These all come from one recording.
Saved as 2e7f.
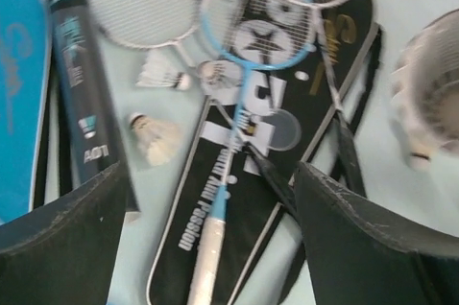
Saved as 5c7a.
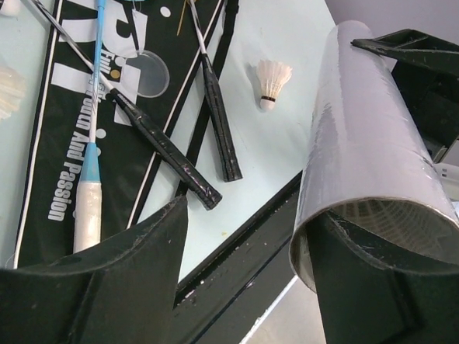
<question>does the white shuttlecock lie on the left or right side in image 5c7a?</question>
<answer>left</answer>
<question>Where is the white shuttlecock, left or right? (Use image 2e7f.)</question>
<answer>left</answer>
